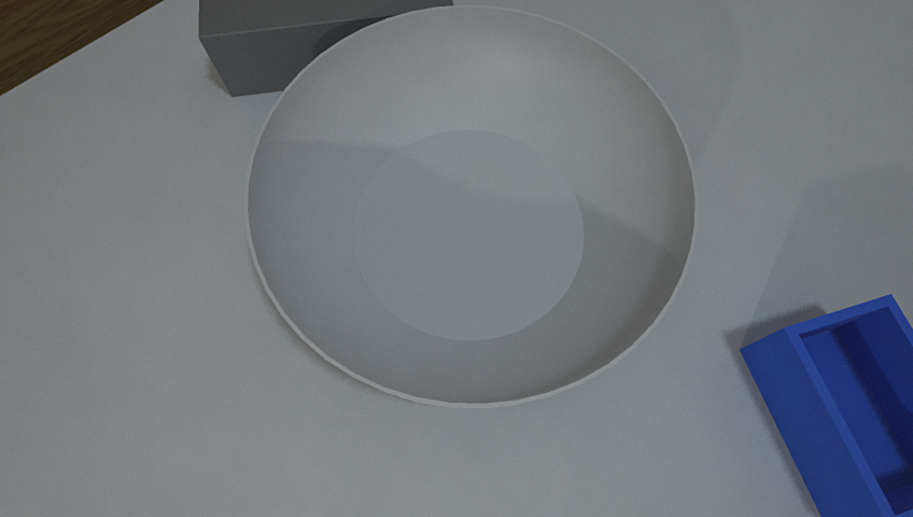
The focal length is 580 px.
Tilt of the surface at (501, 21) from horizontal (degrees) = 81°
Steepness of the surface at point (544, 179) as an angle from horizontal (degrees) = 0°
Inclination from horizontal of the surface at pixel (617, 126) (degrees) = 55°
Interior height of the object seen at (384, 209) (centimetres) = 5.9 cm
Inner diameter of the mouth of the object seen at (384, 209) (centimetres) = 21.8 cm
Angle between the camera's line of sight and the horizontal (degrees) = 68°
